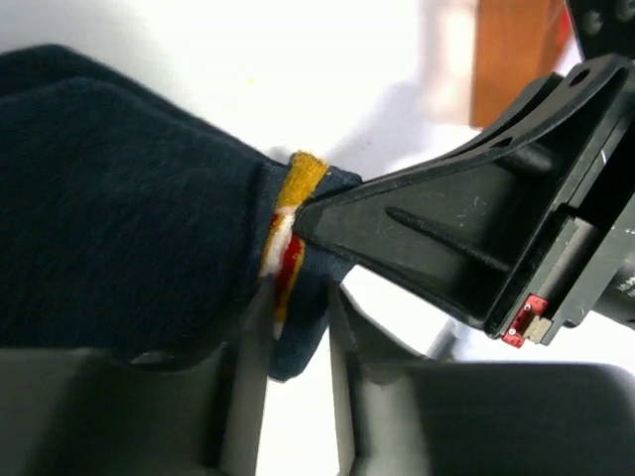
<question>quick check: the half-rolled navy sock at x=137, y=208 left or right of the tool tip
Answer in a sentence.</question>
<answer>From the hand's current position, the half-rolled navy sock at x=137, y=208 is to the left.</answer>
